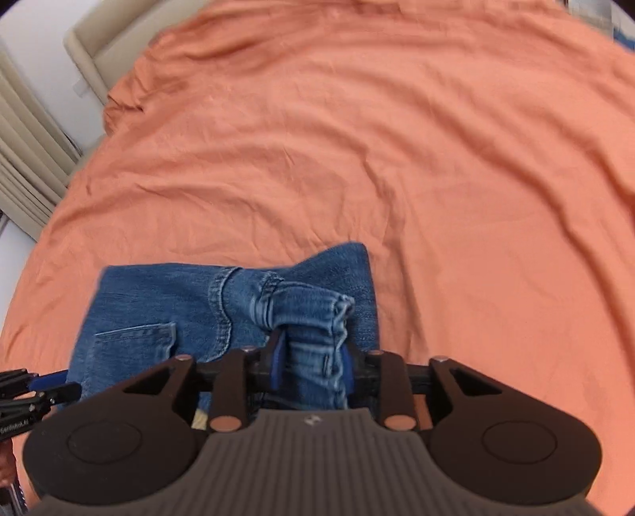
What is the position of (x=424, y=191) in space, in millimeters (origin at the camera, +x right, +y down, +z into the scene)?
(89, -61, 220)

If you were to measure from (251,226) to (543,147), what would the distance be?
282 mm

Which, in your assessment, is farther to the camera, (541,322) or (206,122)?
(206,122)

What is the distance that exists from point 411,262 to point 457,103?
198 mm

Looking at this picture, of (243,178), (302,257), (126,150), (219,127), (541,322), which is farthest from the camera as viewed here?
(126,150)

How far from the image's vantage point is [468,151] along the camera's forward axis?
22.5cm

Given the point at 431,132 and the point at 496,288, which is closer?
the point at 496,288

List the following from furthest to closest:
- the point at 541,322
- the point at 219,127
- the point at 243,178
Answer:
1. the point at 219,127
2. the point at 243,178
3. the point at 541,322

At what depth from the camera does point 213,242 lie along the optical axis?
0.914 ft

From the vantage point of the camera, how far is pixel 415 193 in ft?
0.731

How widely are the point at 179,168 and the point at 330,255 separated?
1.072ft

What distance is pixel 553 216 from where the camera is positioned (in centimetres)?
16.7

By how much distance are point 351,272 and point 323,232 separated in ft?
0.282

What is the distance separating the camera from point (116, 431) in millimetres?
46

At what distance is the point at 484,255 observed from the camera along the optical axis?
0.581 feet

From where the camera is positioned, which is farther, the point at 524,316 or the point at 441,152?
the point at 441,152

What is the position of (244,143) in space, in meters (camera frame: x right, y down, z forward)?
(-0.088, -0.158, 0.347)

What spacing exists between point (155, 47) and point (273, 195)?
3.080 ft

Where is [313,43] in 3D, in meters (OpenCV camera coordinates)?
(0.000, -0.456, 0.478)

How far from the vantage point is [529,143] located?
0.196 metres

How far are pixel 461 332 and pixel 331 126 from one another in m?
0.250

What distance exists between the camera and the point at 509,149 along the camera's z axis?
0.201 metres

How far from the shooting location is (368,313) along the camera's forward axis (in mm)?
144
